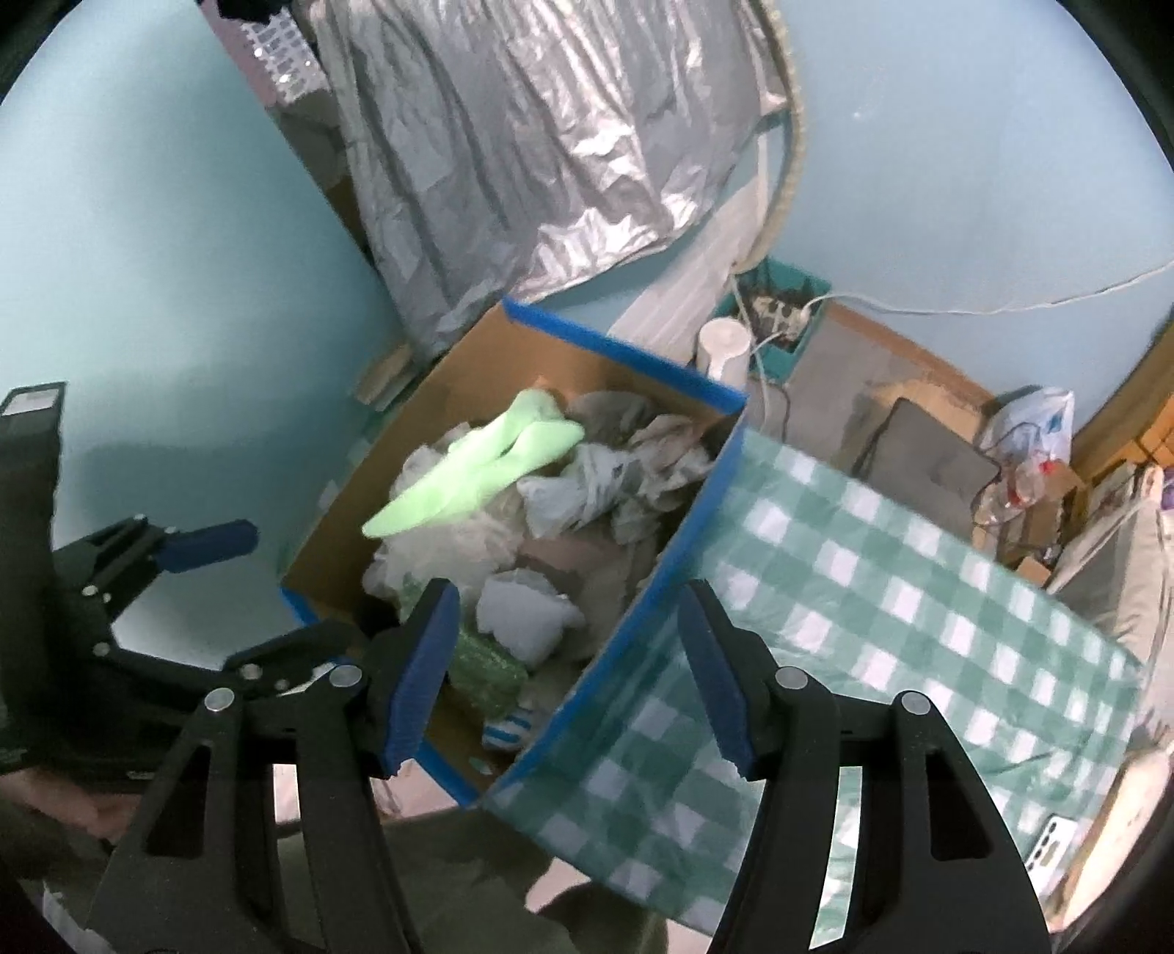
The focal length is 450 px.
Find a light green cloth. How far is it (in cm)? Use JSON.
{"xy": [532, 435], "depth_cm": 28.9}
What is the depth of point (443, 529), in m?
0.276
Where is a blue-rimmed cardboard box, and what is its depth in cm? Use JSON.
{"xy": [519, 346], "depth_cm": 40.4}
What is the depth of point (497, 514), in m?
0.292
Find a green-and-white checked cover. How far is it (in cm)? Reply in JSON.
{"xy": [858, 591], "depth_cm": 29.4}
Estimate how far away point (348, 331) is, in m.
0.419
